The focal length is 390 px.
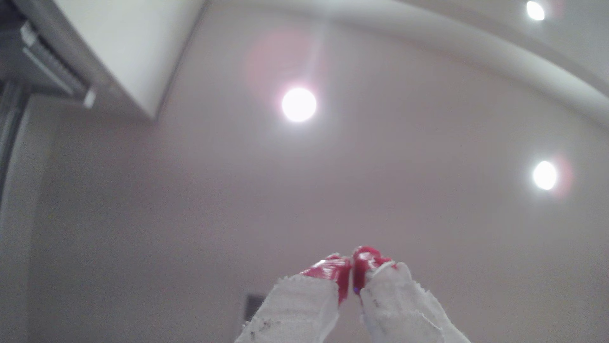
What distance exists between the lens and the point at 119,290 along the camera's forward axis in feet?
2.649

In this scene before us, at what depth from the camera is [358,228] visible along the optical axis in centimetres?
88.7
